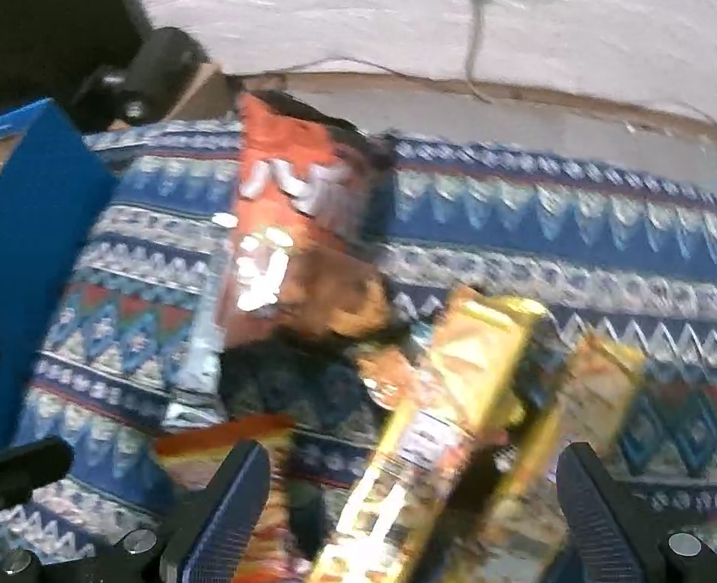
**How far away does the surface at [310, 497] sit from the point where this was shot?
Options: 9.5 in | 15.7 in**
9.5 in

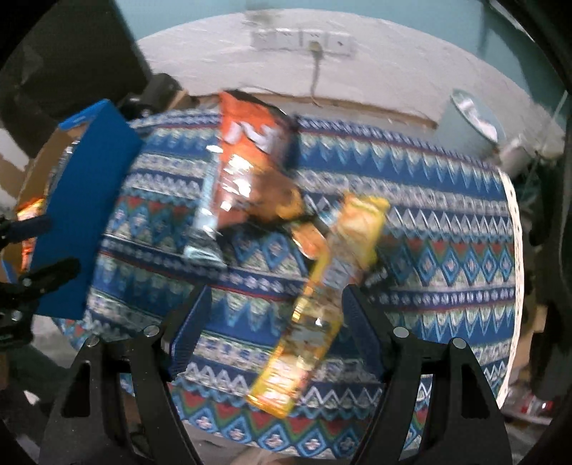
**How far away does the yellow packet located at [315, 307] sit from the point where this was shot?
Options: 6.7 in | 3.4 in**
6.7 in

